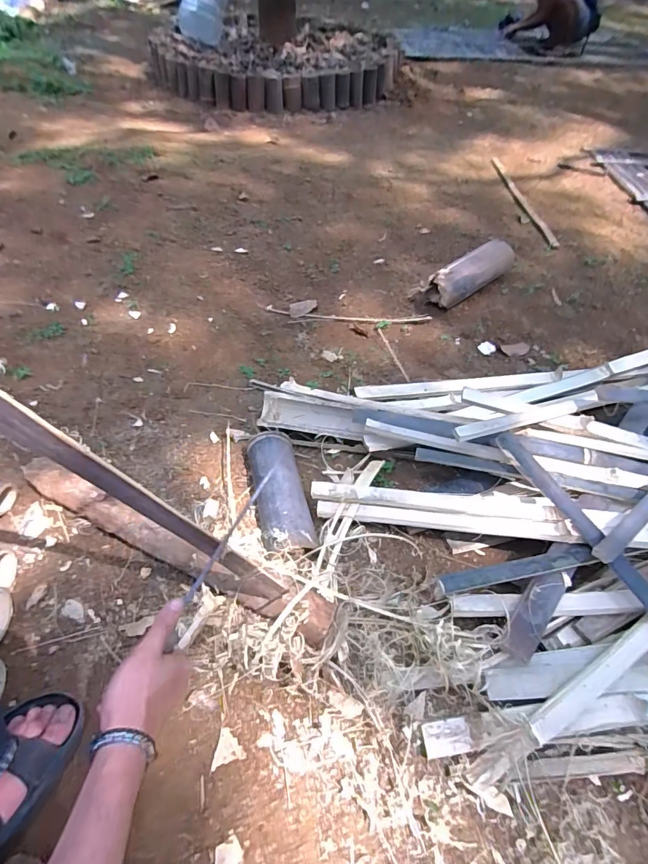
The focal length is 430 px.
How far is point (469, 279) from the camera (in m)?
1.227
